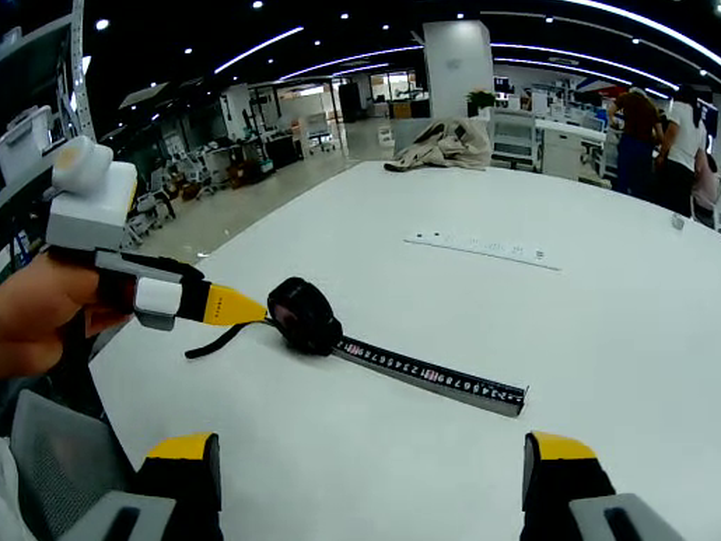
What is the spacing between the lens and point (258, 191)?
12.931ft

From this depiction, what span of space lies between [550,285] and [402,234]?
298mm

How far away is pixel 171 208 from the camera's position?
12.520ft

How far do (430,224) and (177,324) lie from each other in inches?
21.10

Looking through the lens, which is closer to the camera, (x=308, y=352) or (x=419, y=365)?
(x=419, y=365)

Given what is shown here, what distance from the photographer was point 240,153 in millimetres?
4577

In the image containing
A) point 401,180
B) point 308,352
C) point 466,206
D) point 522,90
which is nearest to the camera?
point 308,352

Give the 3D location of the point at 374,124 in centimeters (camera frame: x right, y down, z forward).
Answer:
(26.4, -309.6, 571.8)

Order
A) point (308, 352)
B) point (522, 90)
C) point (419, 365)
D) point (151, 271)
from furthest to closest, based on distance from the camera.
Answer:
point (522, 90) > point (308, 352) > point (419, 365) > point (151, 271)

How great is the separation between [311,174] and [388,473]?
4234 mm

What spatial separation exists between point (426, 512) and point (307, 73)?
6.96 meters

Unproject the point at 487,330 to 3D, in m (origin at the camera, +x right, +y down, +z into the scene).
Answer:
(0.160, 0.073, 0.342)

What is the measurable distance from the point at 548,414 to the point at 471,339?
0.434 feet

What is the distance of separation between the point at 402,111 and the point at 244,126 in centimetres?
317.0

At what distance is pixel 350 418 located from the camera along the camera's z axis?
276 mm

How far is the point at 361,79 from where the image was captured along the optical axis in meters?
5.43

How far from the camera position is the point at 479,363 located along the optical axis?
30.4 centimetres

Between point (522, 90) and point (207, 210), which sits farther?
point (522, 90)

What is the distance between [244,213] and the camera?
10.612 feet

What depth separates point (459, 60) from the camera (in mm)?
4246

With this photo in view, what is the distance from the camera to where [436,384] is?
0.28m

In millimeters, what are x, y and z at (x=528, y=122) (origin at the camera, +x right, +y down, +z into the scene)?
(1620, -1509, 2330)

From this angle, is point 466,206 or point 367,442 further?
point 466,206
